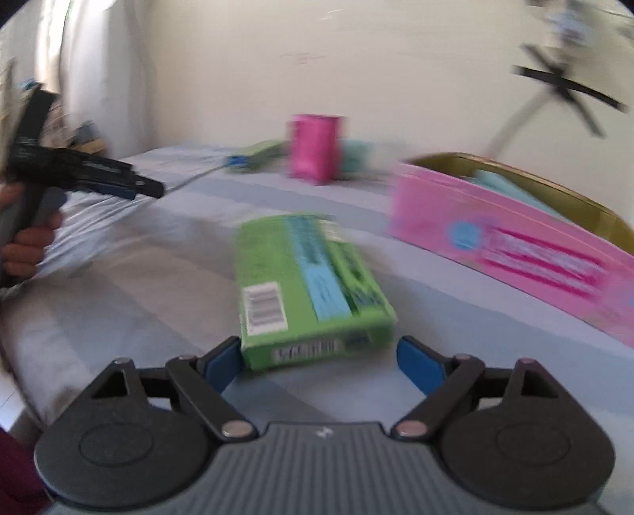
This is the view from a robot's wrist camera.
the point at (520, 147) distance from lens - 37.7 cm
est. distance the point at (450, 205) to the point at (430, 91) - 31.7 cm
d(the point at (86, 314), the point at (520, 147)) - 59.9 cm
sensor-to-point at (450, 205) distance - 22.4 cm
